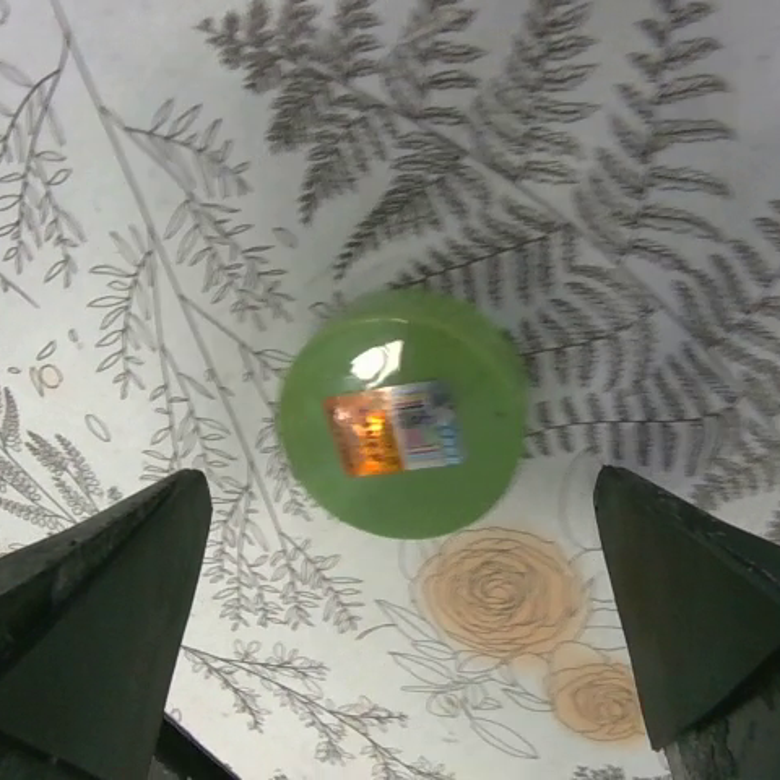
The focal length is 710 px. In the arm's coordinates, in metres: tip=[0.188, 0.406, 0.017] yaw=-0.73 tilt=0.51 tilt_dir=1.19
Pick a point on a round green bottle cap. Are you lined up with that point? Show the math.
Round green bottle cap: pixel (405, 382)
Where the gripper would land: (401, 484)
Offset right in the picture ≈ 0.005 m
Offset up in the picture ≈ 0.031 m
Picture right, in the arm's axes = (cos(yaw), sin(yaw)) = (cos(-0.73), sin(-0.73)) = (0.745, -0.667)
Picture up, in the arm's axes = (-sin(yaw), cos(yaw)) = (0.667, 0.745)
Move = offset right × picture right + offset up × picture up = 0.005 × (0.745, -0.667) + 0.031 × (0.667, 0.745) = (0.024, 0.020) m
Target = tip + move = (0.188, 0.406) + (0.024, 0.020) = (0.212, 0.426) m
Length of the move = √(0.024² + 0.020²) = 0.031 m
Lined up (within 0.02 m)? 0.031 ≥ 0.02, so no
